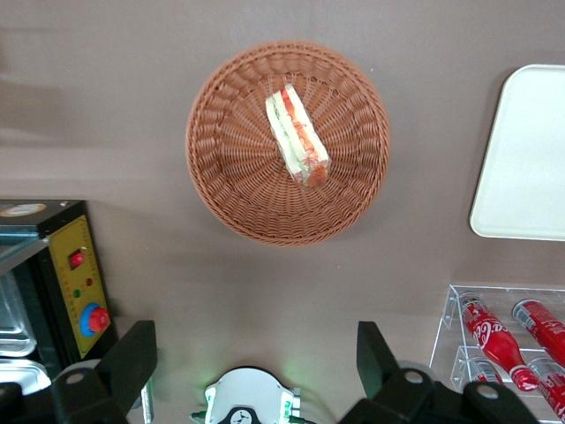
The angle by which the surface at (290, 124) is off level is 48°.
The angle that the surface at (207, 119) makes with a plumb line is 29°.
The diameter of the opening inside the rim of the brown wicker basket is 273 mm.
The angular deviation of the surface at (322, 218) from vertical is 36°.
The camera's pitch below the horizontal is 69°.
